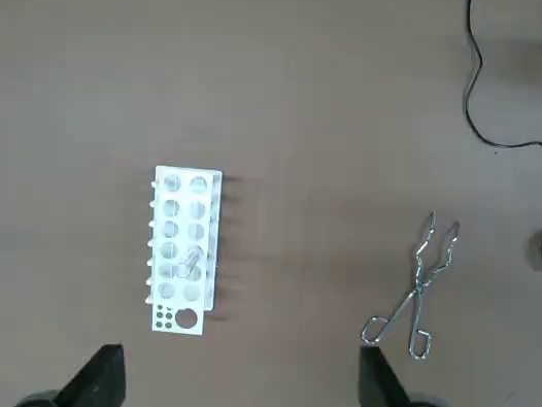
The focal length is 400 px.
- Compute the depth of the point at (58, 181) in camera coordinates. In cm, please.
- Roughly 61.2 cm
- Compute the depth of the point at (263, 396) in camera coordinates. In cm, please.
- Roughly 64.7 cm
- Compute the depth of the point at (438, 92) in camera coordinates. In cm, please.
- Roughly 59.2 cm
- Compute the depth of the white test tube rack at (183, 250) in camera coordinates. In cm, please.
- Roughly 52.4 cm
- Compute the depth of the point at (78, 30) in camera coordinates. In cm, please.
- Roughly 58.7 cm
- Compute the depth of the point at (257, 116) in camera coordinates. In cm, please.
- Roughly 59.8 cm
